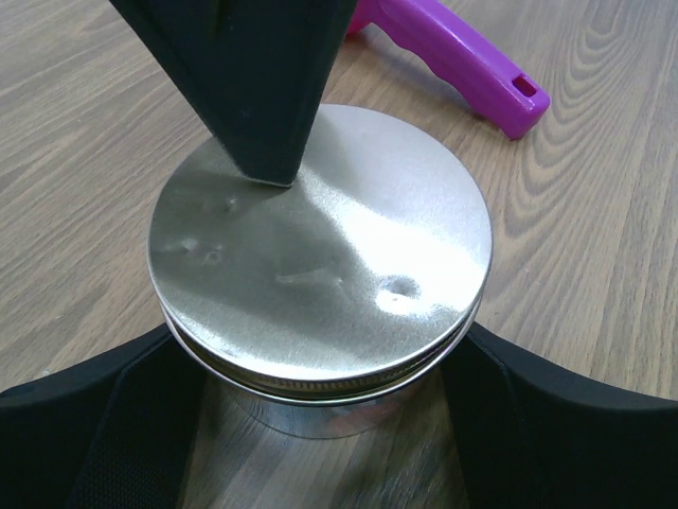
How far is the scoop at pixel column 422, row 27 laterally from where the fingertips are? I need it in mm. 49 millimetres right, more or less.
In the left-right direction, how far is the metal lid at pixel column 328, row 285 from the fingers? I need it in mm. 4 millimetres right or so.
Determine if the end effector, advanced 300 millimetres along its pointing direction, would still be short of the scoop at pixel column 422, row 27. No
